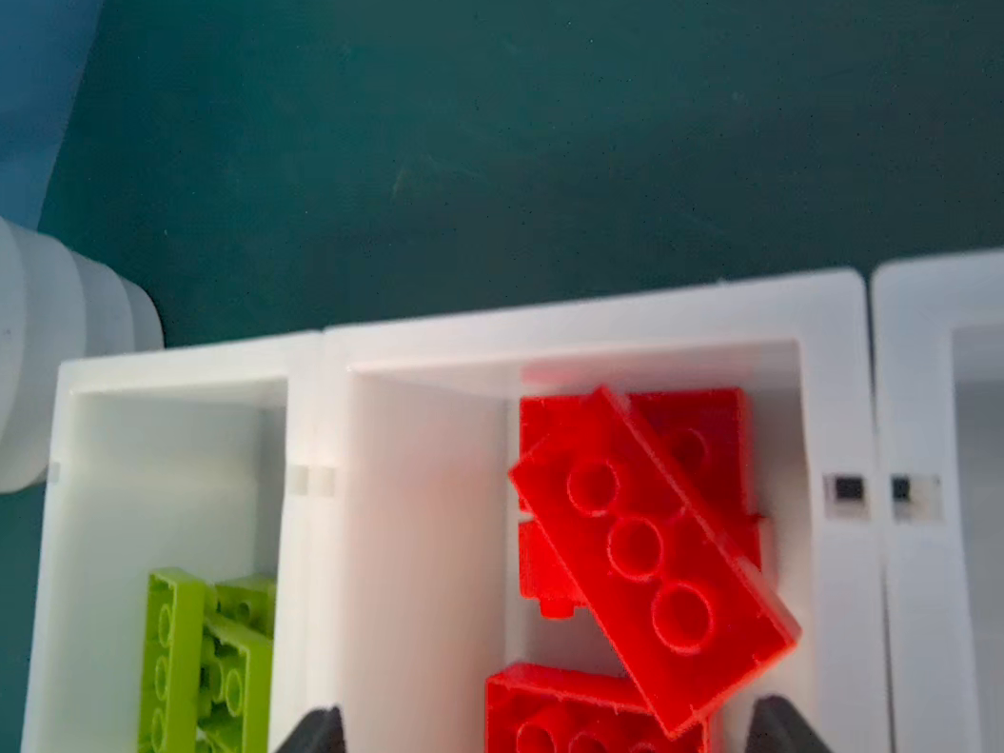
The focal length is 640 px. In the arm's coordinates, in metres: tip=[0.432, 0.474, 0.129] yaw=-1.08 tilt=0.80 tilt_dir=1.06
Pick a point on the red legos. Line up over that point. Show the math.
Red legos: at (654, 562)
Going straight down, the gripper lands at: (627, 665)
Error right in the image ≈ 0.008 m
Error up in the image ≈ 0.021 m
Image right, in the arm's axes = (cos(yaw), sin(yaw)) = (cos(-1.08), sin(-1.08)) = (0.471, -0.882)
Image up, in the arm's axes = (-sin(yaw), cos(yaw)) = (0.882, 0.471)
Move = error right × image right + error up × image up = 0.008 × (0.471, -0.882) + 0.021 × (0.882, 0.471) = (0.022, 0.003) m
New position = tip + move = (0.432, 0.474) + (0.022, 0.003) = (0.454, 0.477) m
Distance to move = √(0.022² + 0.003²) = 0.022 m
Lined up before the move (within 0.02 m)? 0.022 ≥ 0.02, so no
